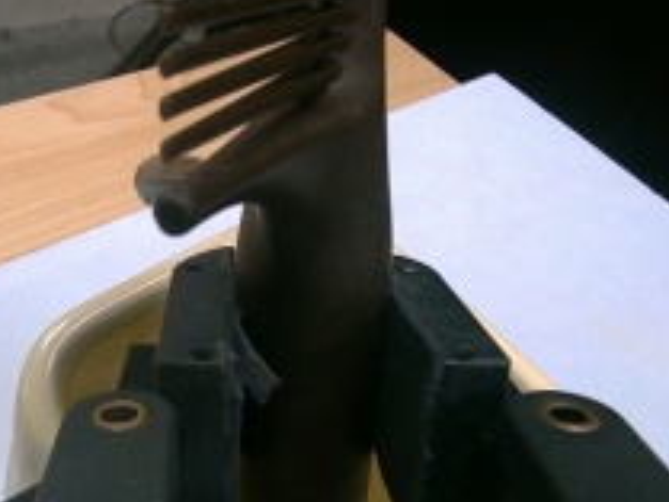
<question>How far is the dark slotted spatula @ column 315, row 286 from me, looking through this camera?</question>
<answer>I'd estimate 3.5 in.</answer>
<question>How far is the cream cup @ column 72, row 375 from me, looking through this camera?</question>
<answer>I'd estimate 3.6 in.</answer>
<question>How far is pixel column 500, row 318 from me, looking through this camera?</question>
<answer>I'd estimate 12.6 in.</answer>
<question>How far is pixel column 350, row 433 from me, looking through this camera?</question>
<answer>I'd estimate 3.8 in.</answer>
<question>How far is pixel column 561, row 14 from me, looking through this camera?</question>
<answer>I'd estimate 42.9 in.</answer>
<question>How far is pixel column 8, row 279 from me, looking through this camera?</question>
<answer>I'd estimate 9.0 in.</answer>
